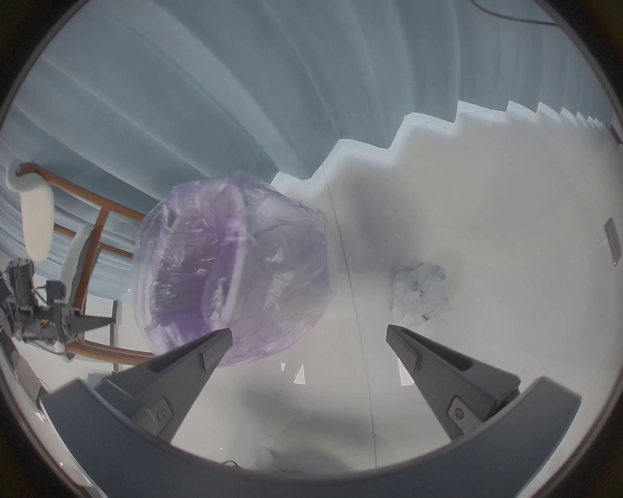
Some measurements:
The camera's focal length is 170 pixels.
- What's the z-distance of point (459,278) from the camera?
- 21.4 cm.
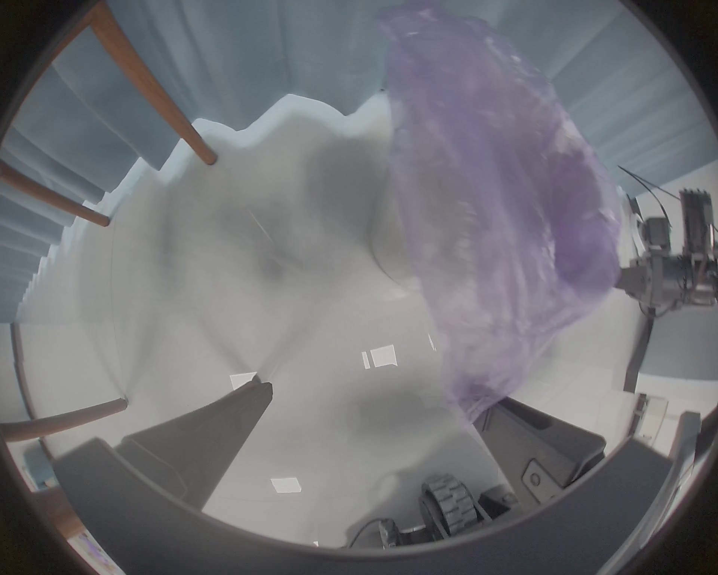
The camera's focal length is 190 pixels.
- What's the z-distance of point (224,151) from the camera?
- 28.5 cm.
